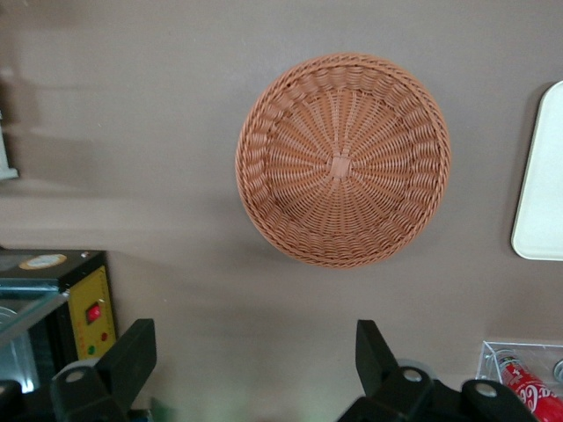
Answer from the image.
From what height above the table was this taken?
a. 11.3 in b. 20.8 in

b

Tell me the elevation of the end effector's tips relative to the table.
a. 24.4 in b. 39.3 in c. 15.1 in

c

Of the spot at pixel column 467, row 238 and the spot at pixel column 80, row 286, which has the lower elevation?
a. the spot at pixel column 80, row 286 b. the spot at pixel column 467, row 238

b

